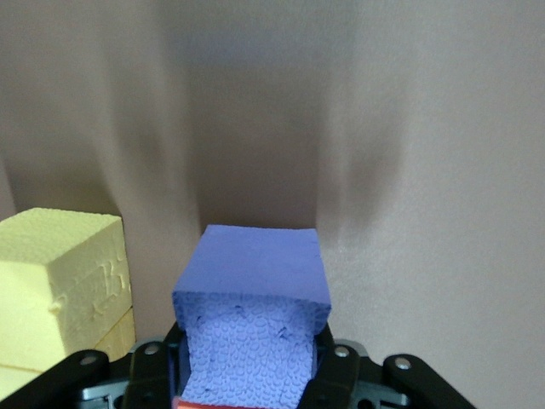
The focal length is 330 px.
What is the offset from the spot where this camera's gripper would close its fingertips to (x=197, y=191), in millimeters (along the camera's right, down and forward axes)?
(-32, -71, 17)

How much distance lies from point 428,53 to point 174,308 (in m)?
0.150

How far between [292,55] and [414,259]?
121 millimetres

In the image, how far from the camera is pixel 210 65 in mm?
158

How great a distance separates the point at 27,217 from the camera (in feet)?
0.605

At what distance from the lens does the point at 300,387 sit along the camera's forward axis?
13.5 centimetres

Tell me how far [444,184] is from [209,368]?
0.137 meters

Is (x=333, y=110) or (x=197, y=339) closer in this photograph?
(x=197, y=339)

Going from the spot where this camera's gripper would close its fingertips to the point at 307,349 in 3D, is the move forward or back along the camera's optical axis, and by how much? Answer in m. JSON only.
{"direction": "back", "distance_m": 0.036}

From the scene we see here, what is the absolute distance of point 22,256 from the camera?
0.144m

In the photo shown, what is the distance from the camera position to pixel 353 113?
157 millimetres

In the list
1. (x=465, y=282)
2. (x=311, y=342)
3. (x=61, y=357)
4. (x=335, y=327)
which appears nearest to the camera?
(x=311, y=342)

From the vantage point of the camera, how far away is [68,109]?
176mm

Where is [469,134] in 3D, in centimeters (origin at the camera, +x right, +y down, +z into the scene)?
(9.0, -3.4, 15.2)

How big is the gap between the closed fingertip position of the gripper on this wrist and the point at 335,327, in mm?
58

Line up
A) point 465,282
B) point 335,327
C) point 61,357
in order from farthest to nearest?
1. point 335,327
2. point 465,282
3. point 61,357

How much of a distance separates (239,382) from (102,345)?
0.099 metres

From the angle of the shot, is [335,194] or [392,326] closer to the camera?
[335,194]

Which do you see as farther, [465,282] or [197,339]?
[465,282]

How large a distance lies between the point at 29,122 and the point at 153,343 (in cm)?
14.8

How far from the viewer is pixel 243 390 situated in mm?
135

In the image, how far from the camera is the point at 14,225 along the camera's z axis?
17.4 cm

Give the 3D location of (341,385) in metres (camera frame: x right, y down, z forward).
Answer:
(0.018, 0.049, 0.091)

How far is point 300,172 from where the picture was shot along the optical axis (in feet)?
0.557

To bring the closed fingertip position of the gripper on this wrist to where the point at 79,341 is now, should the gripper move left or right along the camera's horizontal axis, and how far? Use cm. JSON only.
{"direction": "left", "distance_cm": 8.9}

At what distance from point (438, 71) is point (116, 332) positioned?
22.4 cm

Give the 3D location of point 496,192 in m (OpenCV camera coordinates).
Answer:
(0.108, -0.008, 0.159)
